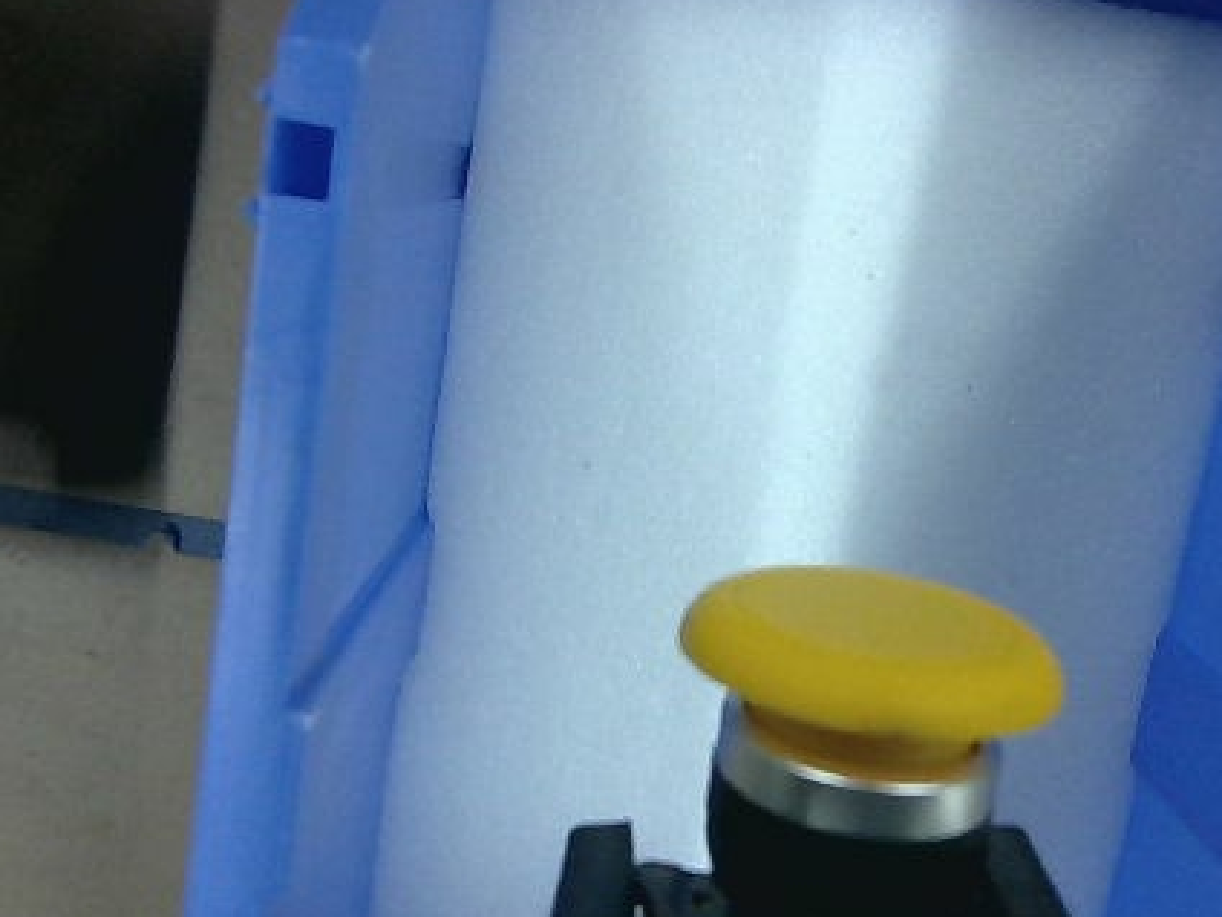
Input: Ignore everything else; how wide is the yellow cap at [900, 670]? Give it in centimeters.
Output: Around 4.3 centimeters.
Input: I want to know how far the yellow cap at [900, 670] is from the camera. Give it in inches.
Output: Around 5.6 inches.
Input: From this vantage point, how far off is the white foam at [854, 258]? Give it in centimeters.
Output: Around 29.7 centimeters.
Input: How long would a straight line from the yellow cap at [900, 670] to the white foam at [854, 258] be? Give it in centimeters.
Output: Around 16.7 centimeters.
